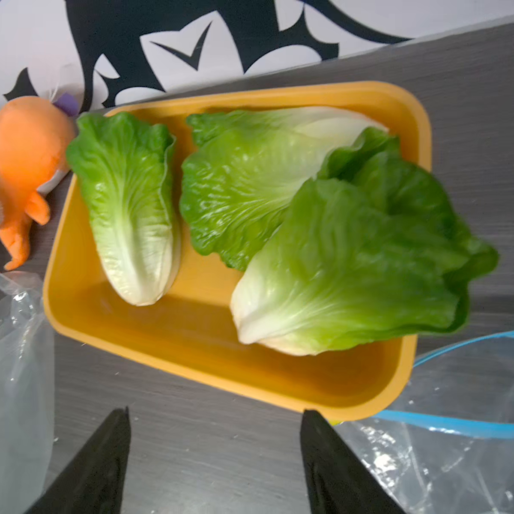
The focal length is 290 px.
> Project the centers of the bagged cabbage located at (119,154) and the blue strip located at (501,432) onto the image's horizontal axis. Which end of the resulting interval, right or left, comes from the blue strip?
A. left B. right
B.
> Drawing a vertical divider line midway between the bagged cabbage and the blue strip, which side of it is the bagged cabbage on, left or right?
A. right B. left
B.
